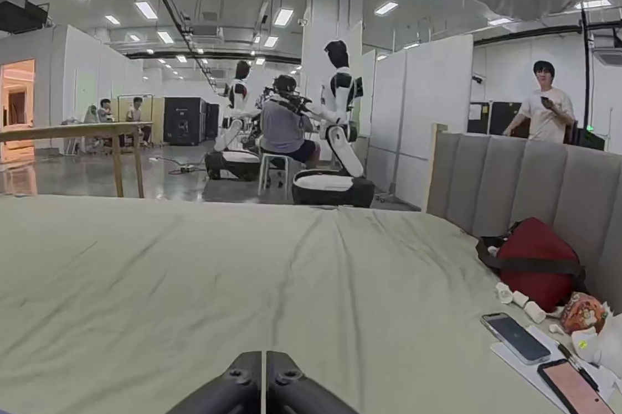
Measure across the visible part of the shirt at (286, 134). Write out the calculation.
Actual size ~ 45.8 cm
Edges: (261, 121), (302, 142)
Apparent size = sqrt((302 - 261)**2 + (142 - 121)**2) = 46 px
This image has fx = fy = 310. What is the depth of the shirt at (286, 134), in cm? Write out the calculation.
Distance = focal length * actual size / apparent size = 310 * 45.8 / 46 = 308.7 cm
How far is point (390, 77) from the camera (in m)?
3.326
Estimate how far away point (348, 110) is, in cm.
242.9
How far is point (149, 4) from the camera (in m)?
5.640
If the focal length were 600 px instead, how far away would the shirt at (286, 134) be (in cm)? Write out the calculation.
Distance = focal length * actual size / apparent size = 600 * 45.8 / 46 = 597.4 cm
